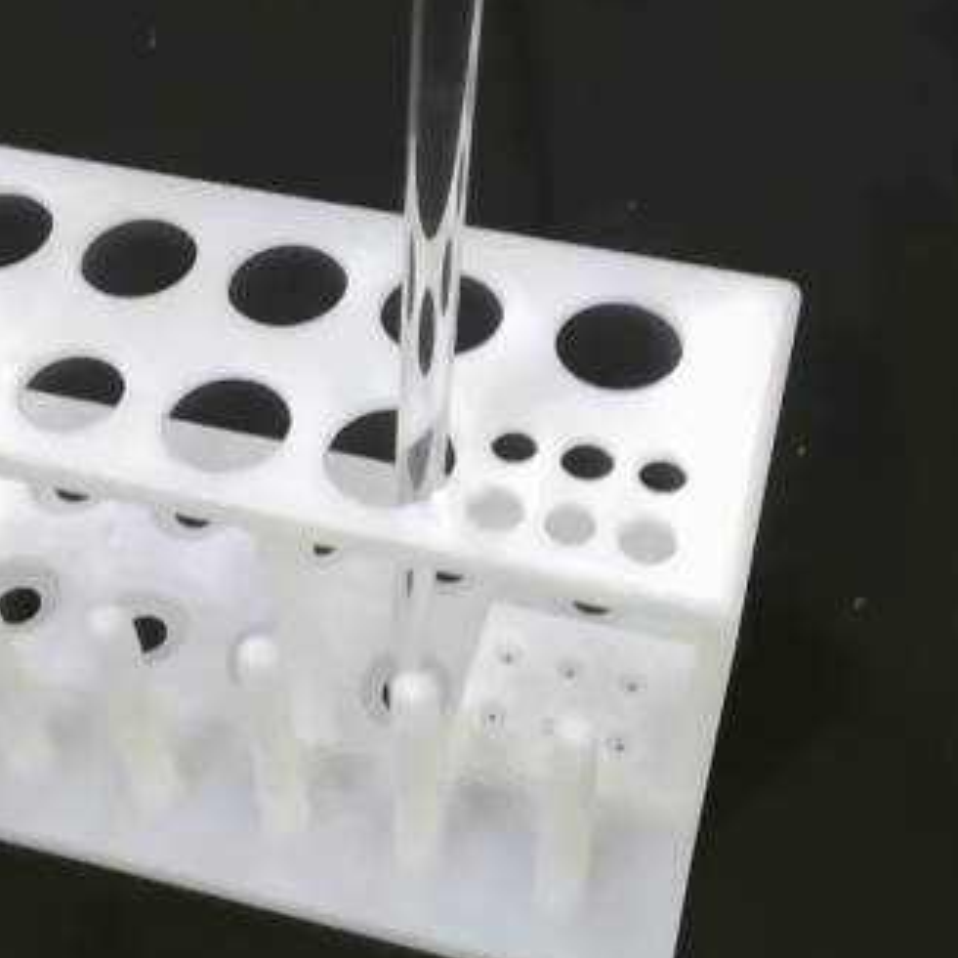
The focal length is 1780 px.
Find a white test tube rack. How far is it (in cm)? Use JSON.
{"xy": [142, 502], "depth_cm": 29.7}
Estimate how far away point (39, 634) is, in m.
0.38
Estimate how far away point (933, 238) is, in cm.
43.6
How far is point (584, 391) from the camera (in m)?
0.30
